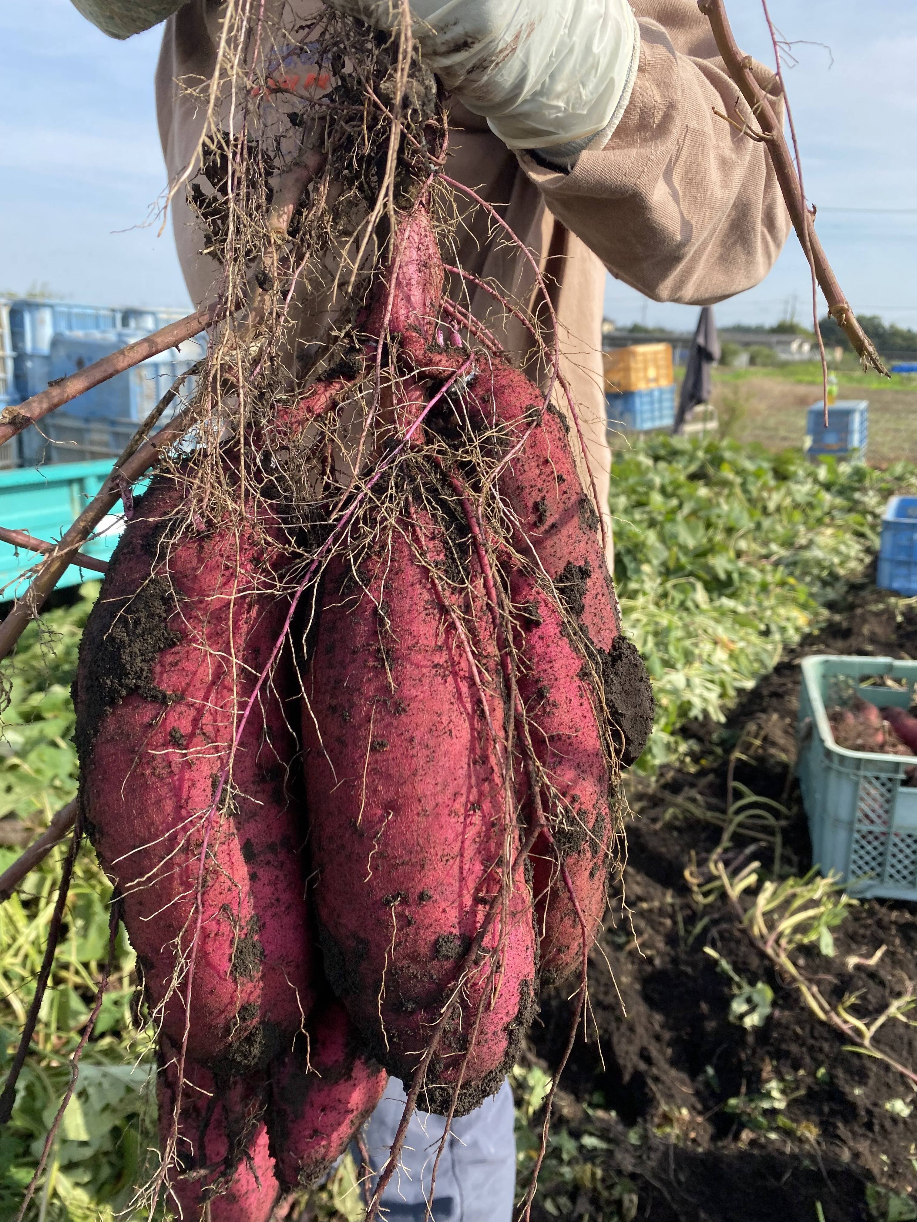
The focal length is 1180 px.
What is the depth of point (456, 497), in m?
0.45
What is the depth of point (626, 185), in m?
0.52
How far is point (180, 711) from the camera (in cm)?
42.3
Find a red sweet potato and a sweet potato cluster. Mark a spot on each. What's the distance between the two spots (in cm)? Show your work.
Red sweet potato: pixel (172, 774), depth ~ 42.1 cm
Sweet potato cluster: pixel (361, 756), depth ~ 42.3 cm
Difference across the image ~ 6.7 cm
Depth difference = 42.3 - 42.1 = 0.2 cm
Straight-line distance = sqrt(difference across the image**2 + depth difference**2) = sqrt(6.7**2 + 0.2**2) = 6.7 cm
